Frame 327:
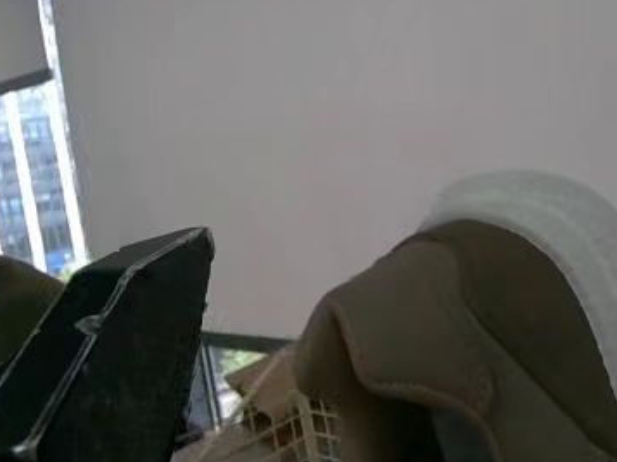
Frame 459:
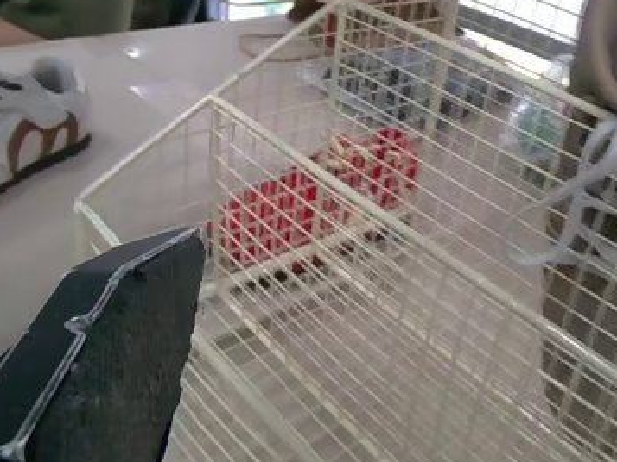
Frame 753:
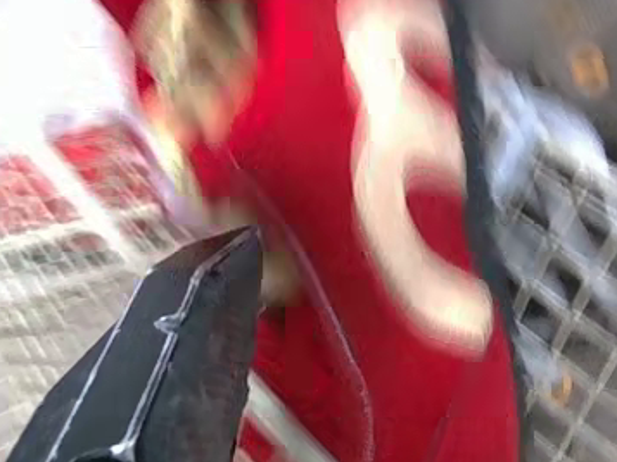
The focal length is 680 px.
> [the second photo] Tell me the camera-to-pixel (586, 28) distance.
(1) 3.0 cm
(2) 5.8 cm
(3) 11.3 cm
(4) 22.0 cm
4
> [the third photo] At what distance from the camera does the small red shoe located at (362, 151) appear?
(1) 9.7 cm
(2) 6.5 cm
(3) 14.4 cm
1
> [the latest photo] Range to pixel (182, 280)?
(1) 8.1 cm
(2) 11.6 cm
1
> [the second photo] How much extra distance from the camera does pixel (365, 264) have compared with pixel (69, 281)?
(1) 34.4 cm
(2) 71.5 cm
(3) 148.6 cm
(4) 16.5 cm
1
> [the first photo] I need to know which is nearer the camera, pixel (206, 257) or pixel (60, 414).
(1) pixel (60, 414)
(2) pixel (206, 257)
1
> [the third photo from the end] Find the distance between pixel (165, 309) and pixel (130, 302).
0.9 cm
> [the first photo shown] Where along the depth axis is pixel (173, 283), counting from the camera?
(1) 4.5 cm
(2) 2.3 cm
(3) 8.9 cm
3
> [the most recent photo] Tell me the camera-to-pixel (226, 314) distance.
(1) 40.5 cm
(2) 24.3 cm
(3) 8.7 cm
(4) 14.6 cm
3
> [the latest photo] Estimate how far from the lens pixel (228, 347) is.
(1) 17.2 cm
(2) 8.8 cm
2
